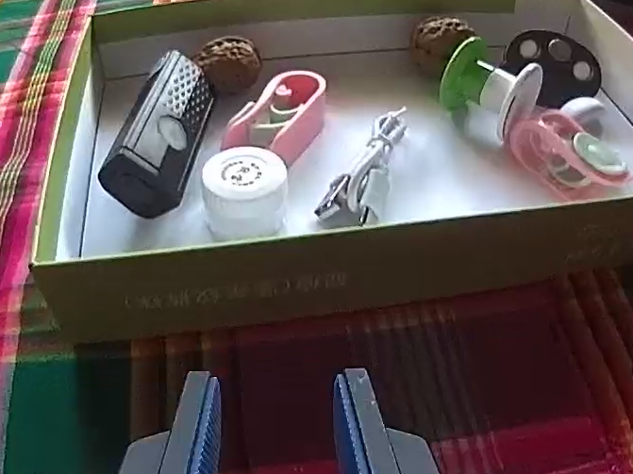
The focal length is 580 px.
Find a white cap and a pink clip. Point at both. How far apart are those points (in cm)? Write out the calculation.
White cap: at (243, 188), depth ~ 17.4 cm
Pink clip: at (279, 108), depth ~ 21.7 cm
Gap across the image ~ 3.6 cm
Depth gap = 21.7 - 17.4 = 4.3 cm
Total distance = sqrt(gap across the image**2 + depth gap**2) = sqrt(3.6**2 + 4.3**2) = 5.6 cm
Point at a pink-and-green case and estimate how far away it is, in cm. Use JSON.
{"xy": [567, 155], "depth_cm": 18.5}
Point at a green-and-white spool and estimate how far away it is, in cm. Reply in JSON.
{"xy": [482, 75], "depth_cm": 20.8}
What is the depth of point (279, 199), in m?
0.178
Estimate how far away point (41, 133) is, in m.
0.233
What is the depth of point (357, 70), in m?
0.252
